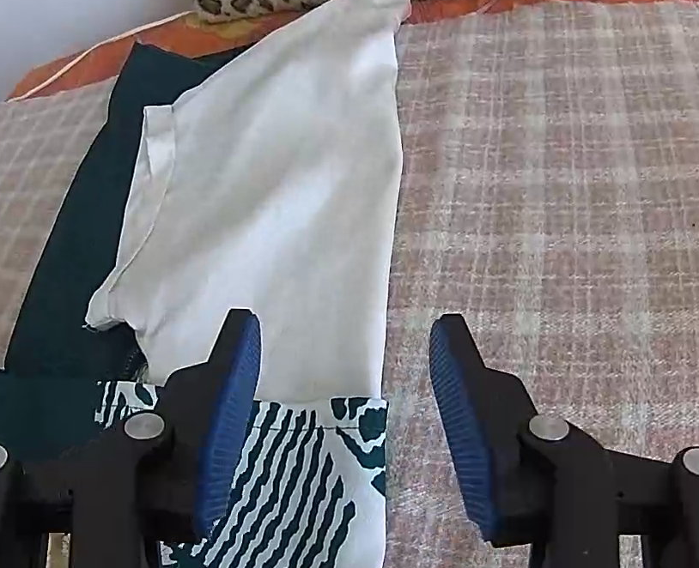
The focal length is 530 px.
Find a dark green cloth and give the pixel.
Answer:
(69, 268)

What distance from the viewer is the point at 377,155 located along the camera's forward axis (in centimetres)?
28.4

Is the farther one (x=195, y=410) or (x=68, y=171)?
(x=68, y=171)

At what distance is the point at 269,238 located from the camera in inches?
10.78

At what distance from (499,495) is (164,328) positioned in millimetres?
219

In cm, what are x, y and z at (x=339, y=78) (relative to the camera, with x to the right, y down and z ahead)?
(-0.6, -12.6, 30.8)

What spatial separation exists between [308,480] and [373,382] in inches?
1.96

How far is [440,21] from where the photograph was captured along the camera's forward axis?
13.09 inches

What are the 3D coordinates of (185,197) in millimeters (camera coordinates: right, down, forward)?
(-102, -52, 313)

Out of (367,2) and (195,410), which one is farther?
(367,2)

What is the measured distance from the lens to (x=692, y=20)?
0.854 feet

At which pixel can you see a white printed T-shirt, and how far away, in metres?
(284, 199), 0.284 metres

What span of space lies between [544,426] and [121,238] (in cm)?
30.0

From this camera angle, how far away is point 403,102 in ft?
1.008

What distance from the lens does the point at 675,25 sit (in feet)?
0.863

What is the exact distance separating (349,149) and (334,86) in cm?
5.0

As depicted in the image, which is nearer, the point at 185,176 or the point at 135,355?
the point at 135,355

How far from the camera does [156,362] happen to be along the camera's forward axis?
0.830 ft

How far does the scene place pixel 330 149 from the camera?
0.293 m
